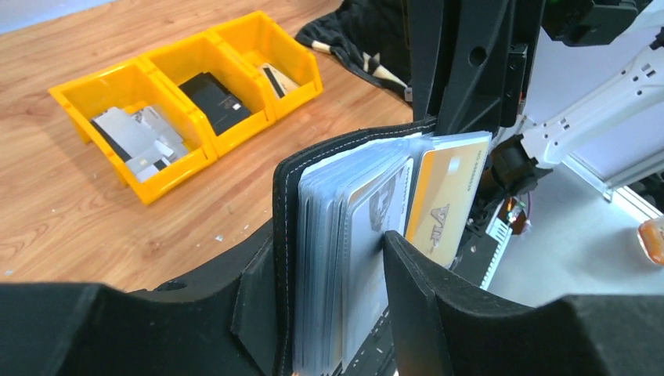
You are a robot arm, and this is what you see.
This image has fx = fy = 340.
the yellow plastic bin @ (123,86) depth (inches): 19
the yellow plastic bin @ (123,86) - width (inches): 5
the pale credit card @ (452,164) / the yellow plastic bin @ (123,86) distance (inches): 20
